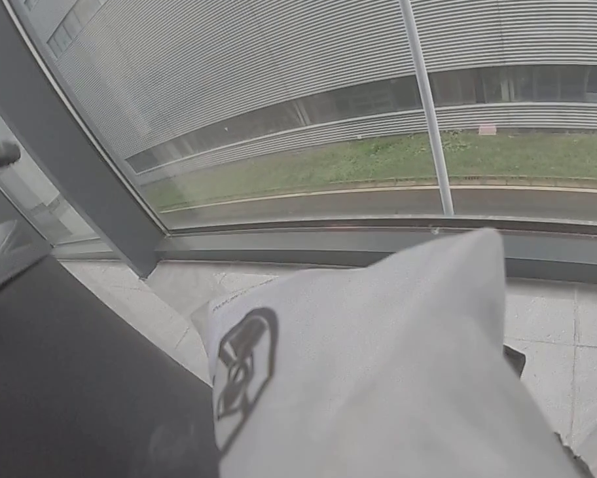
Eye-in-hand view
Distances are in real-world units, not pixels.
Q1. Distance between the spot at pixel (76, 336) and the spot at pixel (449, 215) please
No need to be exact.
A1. 58 centimeters

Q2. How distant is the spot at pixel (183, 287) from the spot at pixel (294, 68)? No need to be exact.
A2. I'd say 65 centimeters.

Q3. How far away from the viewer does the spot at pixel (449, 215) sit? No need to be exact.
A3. Its depth is about 59 centimeters.

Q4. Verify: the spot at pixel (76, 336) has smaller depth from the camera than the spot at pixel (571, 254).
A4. yes

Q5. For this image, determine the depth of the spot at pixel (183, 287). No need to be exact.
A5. Around 95 centimeters.

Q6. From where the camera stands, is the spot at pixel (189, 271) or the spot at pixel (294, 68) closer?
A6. The spot at pixel (294, 68) is closer.

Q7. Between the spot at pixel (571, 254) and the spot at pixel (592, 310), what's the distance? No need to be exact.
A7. Straight line: 10 centimeters.

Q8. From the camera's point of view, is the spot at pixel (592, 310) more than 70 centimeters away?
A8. no

